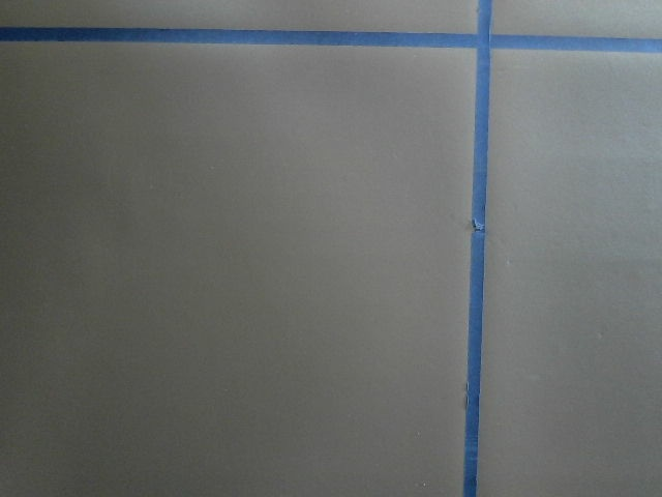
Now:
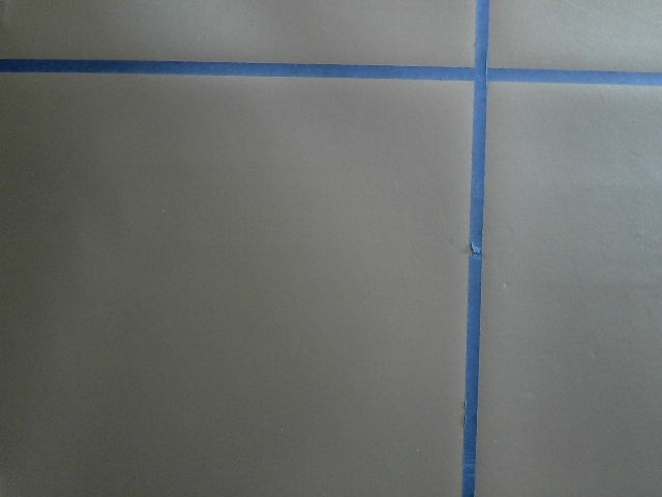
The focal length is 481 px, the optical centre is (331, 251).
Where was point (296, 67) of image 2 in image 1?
[289, 35]
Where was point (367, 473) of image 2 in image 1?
[366, 458]
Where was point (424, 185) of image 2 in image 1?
[425, 159]
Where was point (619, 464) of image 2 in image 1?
[625, 446]
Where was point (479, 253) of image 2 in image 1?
[482, 229]
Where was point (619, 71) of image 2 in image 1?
[628, 38]
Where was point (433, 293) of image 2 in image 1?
[434, 272]
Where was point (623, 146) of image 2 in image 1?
[632, 117]
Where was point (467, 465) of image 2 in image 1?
[469, 448]
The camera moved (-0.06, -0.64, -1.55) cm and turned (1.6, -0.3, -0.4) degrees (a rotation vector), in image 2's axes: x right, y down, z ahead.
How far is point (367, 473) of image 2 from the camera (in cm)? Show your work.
Match in image 1: (366, 458)
Lens distortion: small
Corrected for the turn = (366, 458) rotated by (-1.6, 0.3, 0.4) degrees = (367, 474)
Parallax in y = 474 − 473 = 1 px, too small to triangulate
Depth by eye ≈ 37.3 cm
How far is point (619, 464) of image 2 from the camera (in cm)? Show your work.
Match in image 1: (625, 446)
Lens distortion: small
Corrected for the turn = (625, 446) rotated by (-1.6, 0.3, 0.4) degrees = (631, 465)
Parallax in x = 631 − 619 = 12 px
Pixels from centre = 631 − 331 = 300 px
Depth = (focal length × move right − pixels from centre × move ahead) ÷ parallax = (481 × (-0.06) − 300 × (-1.55)) ÷ 12 = (-28.86 − (-465)) ÷ 12 = 436.14 ÷ 12 = 36.3 cm
